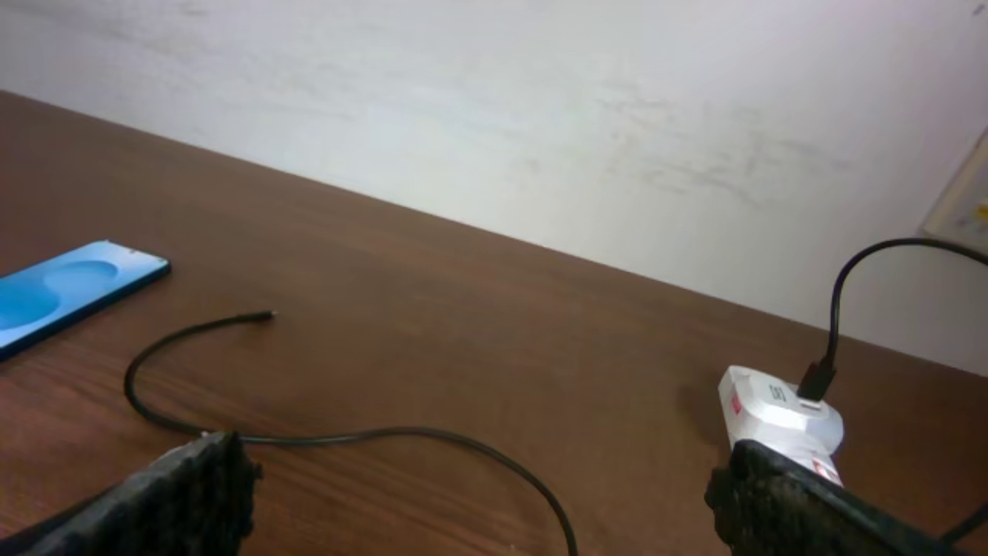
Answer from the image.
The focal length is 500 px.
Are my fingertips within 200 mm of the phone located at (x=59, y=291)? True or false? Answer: False
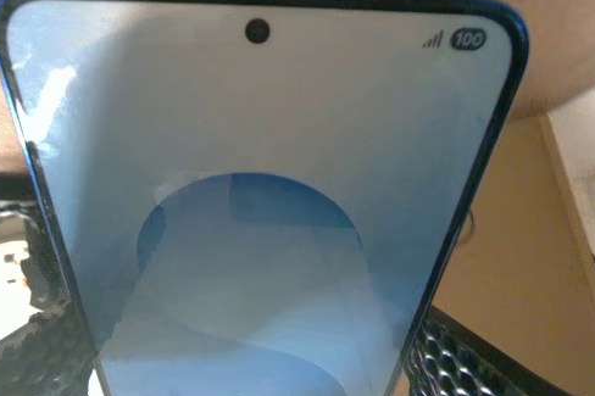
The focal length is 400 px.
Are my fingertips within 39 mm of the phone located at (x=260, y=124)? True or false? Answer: False
